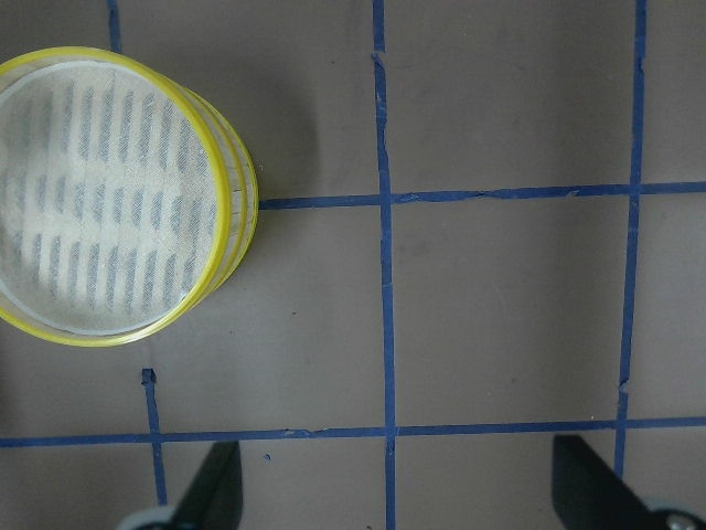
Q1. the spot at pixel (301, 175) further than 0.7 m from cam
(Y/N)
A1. N

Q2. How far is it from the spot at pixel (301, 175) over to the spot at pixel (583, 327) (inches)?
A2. Approximately 12.3 in.

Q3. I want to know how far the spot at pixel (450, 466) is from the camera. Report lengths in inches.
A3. 20.9 in, roughly.

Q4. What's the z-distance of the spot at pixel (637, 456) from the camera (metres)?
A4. About 0.526 m.

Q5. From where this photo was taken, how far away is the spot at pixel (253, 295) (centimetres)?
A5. It's 50.5 cm away.

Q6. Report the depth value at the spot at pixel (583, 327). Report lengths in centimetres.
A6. Roughly 50.4 cm from the viewpoint.

